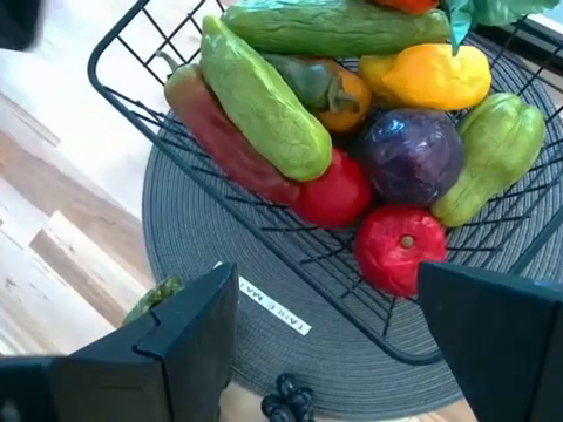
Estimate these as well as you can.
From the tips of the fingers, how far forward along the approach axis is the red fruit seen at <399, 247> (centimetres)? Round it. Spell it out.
Fourteen centimetres.
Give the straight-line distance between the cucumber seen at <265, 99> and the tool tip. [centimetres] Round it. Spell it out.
Sixteen centimetres.
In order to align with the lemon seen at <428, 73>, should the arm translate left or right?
Right.
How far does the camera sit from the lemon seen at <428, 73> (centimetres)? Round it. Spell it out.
Twenty-six centimetres.
